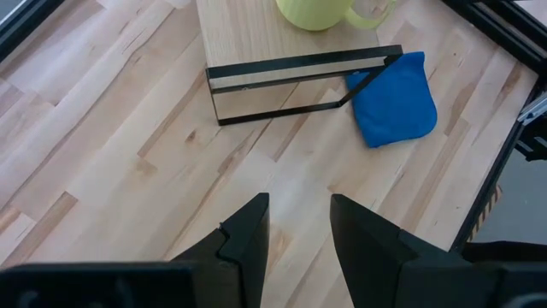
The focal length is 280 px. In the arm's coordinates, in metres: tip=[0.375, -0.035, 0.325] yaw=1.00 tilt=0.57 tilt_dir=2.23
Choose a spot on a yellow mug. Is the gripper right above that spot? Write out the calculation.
Yellow mug: pixel (314, 15)
Spot straight below the gripper: (240, 208)
Error right in the picture: about 0.054 m
Error up in the picture: about 0.183 m
Picture right, in the arm's axes = (cos(yaw), sin(yaw)) = (cos(1.00), sin(1.00)) = (0.540, 0.841)
Picture up, in the arm's axes = (-sin(yaw), cos(yaw)) = (-0.841, 0.540)
Move = error right * picture right + error up * picture up = 0.054 * (0.540, 0.841) + 0.183 * (-0.841, 0.540) = (-0.125, 0.144) m
Target = tip + move = (0.375, -0.035) + (-0.125, 0.144) = (0.250, 0.109) m
Length of the move = sqrt((-0.125)^2 + 0.144^2) = 0.191 m
Lined up (within 0.02 m)? 0.191 >= 0.02, so no
